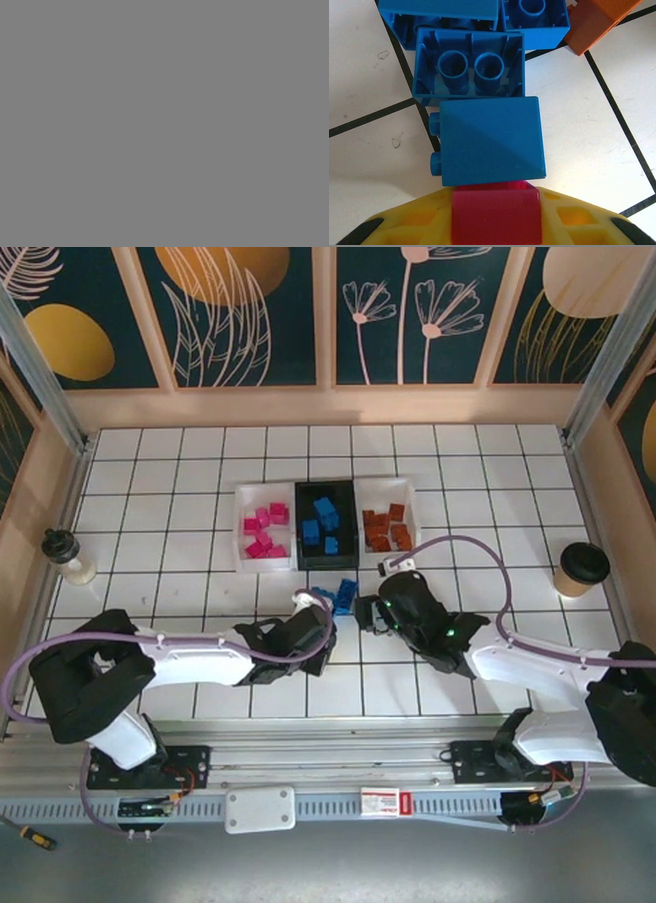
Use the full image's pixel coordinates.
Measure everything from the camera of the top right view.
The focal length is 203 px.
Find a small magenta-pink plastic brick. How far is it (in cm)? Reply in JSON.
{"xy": [497, 215], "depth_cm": 7.0}
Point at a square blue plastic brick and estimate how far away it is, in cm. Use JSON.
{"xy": [490, 140], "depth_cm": 7.5}
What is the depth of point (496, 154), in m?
0.074
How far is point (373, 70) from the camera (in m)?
0.107
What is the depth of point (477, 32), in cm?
8.8
